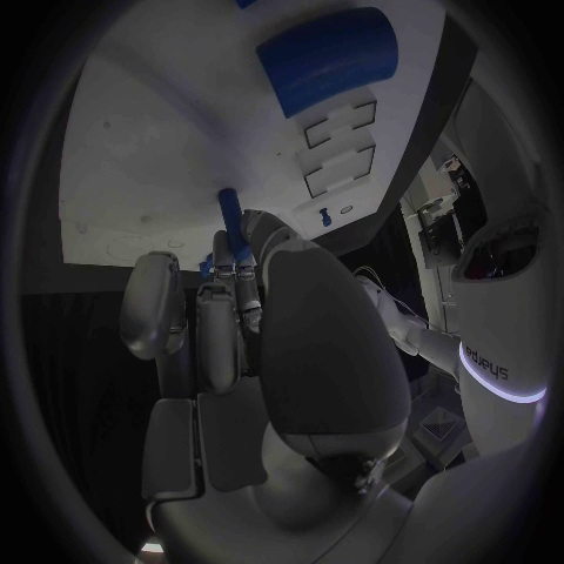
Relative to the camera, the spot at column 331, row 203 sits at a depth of 21.0 centimetres.
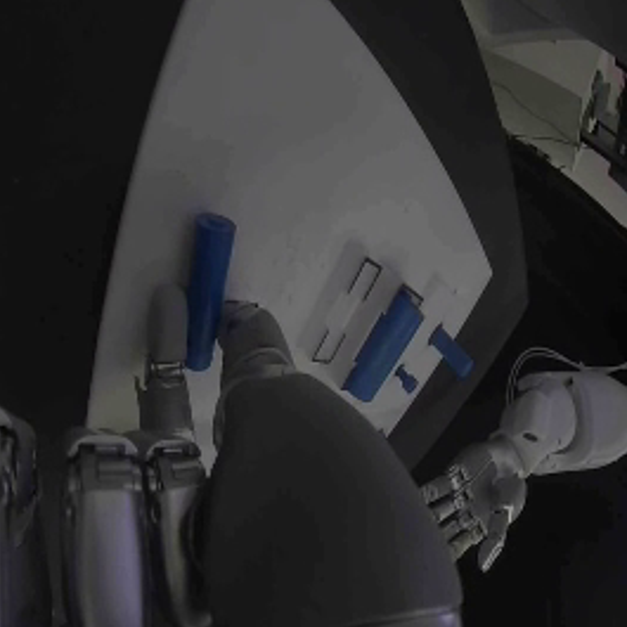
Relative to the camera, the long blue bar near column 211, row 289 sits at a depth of 11.3 centimetres.
